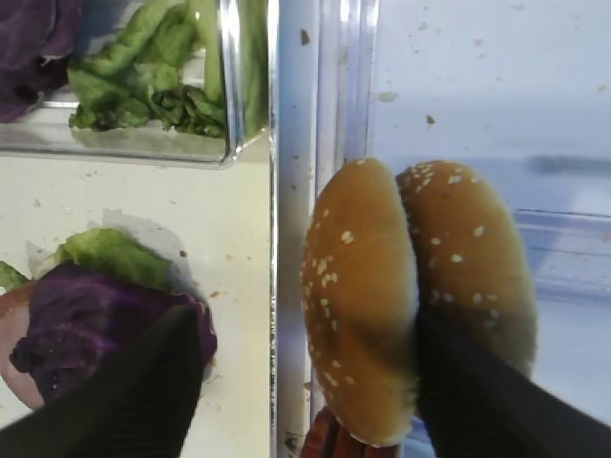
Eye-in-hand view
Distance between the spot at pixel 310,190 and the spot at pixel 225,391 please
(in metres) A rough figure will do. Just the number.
0.12
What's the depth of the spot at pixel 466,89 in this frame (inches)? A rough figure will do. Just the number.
7
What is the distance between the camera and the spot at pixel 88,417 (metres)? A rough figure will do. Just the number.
0.07
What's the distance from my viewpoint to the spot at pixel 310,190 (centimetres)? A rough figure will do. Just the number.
21
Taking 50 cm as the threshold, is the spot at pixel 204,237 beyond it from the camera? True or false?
False.
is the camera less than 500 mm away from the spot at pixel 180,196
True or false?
True.
